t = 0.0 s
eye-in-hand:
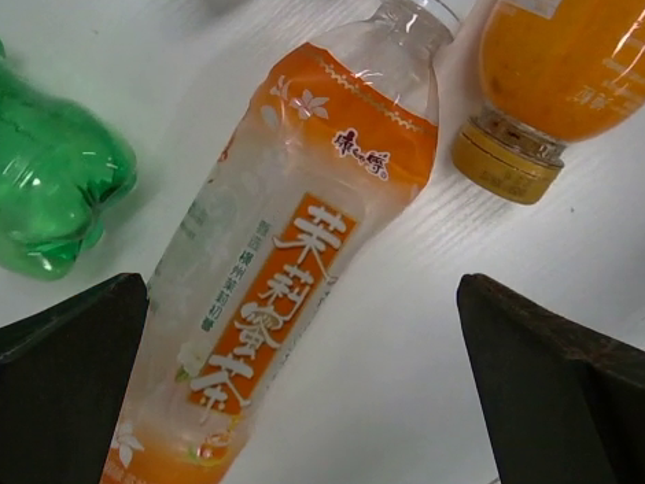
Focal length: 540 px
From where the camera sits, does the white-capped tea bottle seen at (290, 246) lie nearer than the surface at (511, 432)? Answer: No.
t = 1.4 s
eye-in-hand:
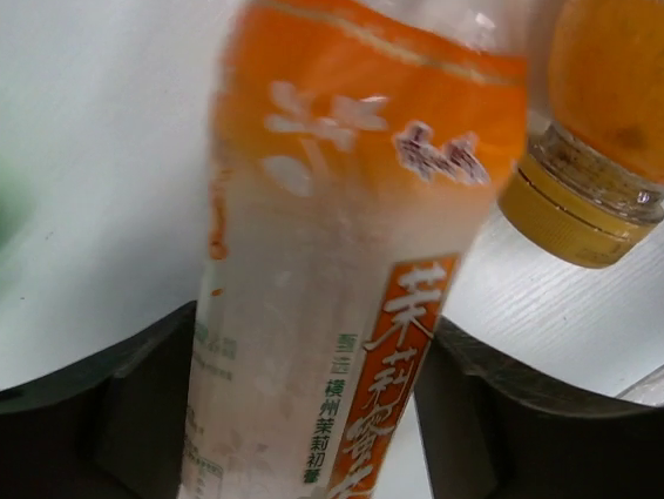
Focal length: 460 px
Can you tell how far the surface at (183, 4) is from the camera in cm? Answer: 11.2cm from the camera.
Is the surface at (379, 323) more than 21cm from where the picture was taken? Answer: No.
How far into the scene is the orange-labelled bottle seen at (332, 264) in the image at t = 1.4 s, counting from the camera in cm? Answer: I'd estimate 9.5cm.
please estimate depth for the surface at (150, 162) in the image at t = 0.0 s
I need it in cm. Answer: Roughly 21.8cm.
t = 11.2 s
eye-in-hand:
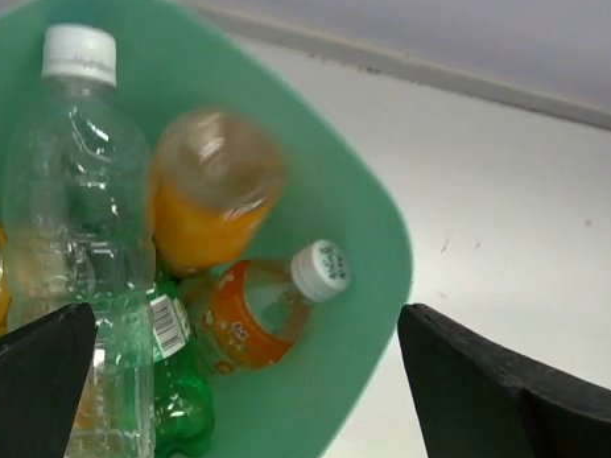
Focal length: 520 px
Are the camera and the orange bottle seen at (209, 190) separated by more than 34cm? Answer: No.
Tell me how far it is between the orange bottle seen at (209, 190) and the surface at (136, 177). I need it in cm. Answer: Around 3.7cm.
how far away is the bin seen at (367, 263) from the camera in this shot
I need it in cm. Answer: 25.3cm.
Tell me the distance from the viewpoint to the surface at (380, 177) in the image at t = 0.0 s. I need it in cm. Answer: I'd estimate 17.5cm.
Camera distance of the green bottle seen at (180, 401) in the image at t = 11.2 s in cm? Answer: It's about 27.0cm away.
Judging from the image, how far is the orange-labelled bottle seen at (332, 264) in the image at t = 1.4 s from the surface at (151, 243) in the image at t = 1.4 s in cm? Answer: Somewhere around 6.9cm.
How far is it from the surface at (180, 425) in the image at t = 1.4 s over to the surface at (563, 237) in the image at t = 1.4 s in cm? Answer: Roughly 10.8cm.
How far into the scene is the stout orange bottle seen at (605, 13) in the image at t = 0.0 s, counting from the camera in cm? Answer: Looks like 15.8cm.
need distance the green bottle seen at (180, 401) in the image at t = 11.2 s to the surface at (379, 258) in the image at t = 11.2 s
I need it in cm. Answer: I get 13.2cm.
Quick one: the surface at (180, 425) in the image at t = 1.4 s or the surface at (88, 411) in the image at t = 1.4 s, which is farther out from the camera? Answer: the surface at (180, 425) in the image at t = 1.4 s
